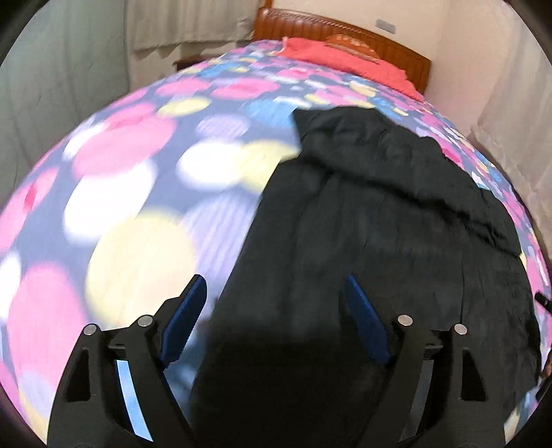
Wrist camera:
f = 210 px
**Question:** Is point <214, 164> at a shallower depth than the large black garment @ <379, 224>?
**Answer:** No.

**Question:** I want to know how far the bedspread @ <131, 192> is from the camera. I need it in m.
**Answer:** About 0.179 m.

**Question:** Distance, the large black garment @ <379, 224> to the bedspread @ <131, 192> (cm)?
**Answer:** About 24.8 cm.

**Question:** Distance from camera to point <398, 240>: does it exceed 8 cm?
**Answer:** Yes.

